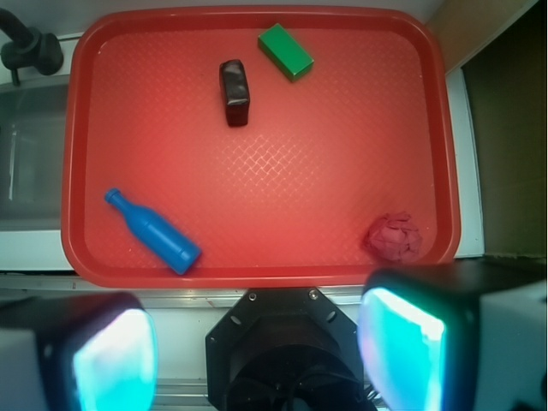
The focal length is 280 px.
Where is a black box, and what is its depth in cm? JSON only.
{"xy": [235, 91], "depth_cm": 25.7}
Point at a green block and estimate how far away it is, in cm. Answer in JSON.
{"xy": [286, 53], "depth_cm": 29.5}
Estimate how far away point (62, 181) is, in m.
0.293
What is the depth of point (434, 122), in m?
0.298
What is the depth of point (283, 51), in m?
0.295
